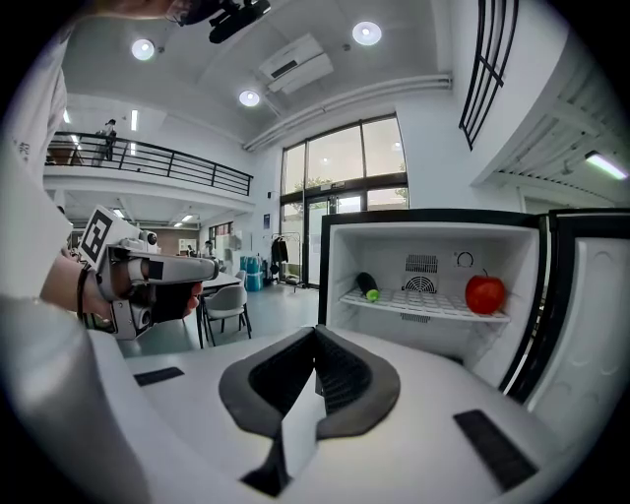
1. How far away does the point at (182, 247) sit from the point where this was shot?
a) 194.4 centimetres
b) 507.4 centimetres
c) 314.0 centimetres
b
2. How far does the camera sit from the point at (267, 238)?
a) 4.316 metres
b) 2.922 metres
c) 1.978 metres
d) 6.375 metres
a
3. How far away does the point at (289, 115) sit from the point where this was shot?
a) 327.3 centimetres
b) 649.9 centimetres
a
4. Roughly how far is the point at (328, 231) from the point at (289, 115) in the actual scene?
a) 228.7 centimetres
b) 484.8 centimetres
b
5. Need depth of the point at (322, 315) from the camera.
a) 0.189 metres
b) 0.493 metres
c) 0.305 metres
c
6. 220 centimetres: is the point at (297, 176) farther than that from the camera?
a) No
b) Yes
b
